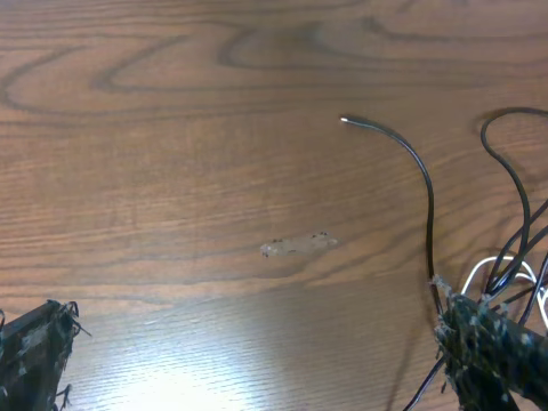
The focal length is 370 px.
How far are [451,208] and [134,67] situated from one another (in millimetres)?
380

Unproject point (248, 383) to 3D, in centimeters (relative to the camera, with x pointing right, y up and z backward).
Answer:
(-2.7, -18.4, -38.2)

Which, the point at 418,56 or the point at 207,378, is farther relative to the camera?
the point at 418,56

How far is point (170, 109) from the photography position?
0.393 meters

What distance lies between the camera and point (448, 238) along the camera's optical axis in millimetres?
418

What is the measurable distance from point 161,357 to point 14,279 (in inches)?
6.79

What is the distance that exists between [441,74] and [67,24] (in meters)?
0.420

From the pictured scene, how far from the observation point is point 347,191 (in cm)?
40.9

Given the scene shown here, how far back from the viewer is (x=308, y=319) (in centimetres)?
39.4

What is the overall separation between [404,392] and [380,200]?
0.671ft

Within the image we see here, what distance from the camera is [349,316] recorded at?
1.310ft

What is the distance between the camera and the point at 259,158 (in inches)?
15.77

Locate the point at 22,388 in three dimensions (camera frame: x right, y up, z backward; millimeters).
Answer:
(-55, -40, -77)

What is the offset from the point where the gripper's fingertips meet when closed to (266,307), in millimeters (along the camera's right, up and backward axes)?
(-1, -73, -295)

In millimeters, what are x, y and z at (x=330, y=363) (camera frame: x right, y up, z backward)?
(59, -166, -393)

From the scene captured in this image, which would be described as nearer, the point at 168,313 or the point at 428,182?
the point at 168,313

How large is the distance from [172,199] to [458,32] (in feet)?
1.231

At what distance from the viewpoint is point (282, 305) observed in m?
0.392

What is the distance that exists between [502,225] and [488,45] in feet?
0.680

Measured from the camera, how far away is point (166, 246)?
1.254ft

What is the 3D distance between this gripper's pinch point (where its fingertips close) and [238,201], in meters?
0.304

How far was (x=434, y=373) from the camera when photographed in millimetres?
405

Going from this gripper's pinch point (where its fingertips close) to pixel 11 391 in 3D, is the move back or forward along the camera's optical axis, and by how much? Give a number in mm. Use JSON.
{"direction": "back", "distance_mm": 20}

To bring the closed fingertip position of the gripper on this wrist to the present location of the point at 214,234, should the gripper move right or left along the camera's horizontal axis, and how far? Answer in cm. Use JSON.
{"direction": "left", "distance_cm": 5.7}
